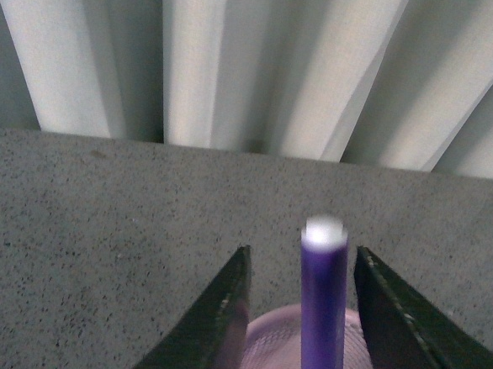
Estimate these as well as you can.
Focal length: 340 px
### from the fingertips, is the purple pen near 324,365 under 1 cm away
No

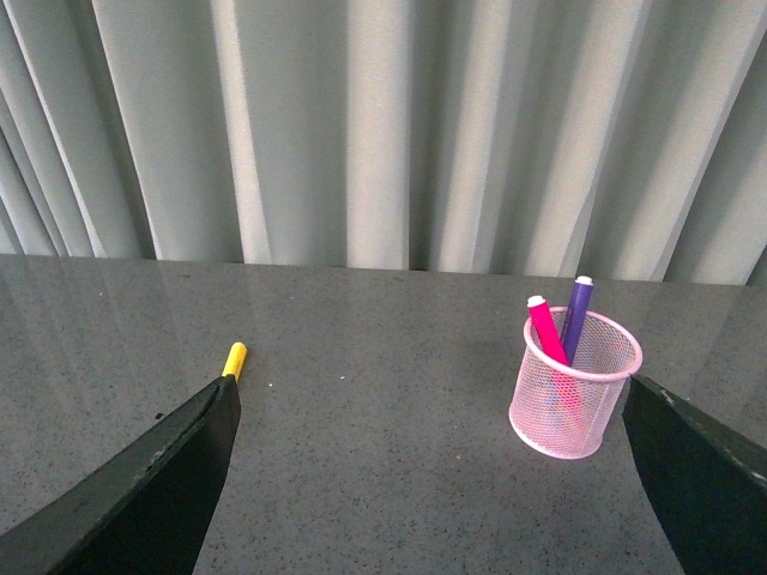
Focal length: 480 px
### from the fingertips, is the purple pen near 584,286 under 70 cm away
Yes

